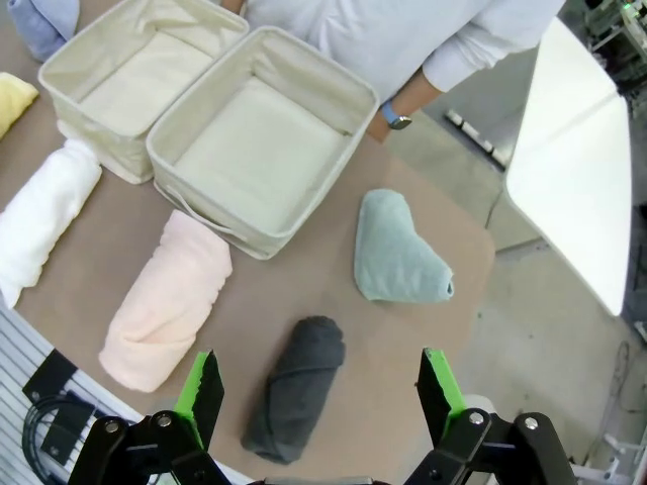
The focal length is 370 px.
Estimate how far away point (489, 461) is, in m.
0.087
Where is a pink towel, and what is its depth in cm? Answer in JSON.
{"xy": [167, 305], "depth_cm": 42.1}
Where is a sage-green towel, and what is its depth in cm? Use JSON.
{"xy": [398, 268], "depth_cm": 47.5}
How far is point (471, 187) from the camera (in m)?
1.962
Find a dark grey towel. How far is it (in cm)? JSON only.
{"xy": [286, 413], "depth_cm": 44.0}
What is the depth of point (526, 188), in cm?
79.6
